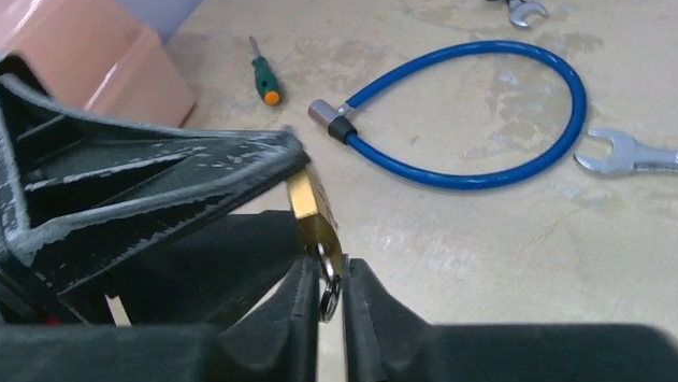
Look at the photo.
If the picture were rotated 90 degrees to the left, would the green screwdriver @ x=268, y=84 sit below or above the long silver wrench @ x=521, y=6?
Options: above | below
below
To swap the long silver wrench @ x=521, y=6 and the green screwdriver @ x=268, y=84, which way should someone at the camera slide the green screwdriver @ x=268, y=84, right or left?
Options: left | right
right
